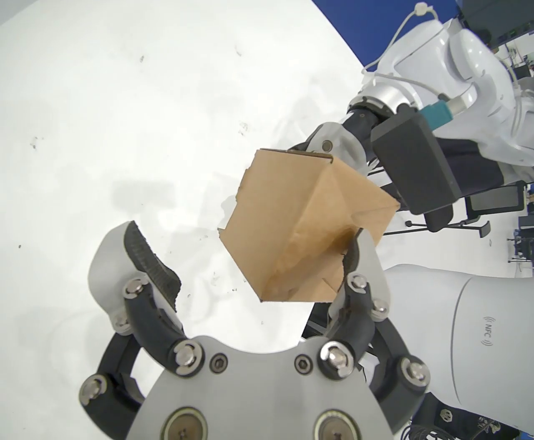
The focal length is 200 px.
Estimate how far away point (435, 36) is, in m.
0.172
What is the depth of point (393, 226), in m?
1.656
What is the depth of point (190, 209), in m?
0.279
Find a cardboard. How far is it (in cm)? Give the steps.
Position in the image: (301, 208)
Edge pixels: (259, 297), (339, 159)
Size in the image = √((339 - 259)² + (297 - 159)²) = 160 px
Actual size ≈ 8.7 cm
Depth = focal length · actual size / size in the image = 200 · 8.7 / 160 = 10.9 cm
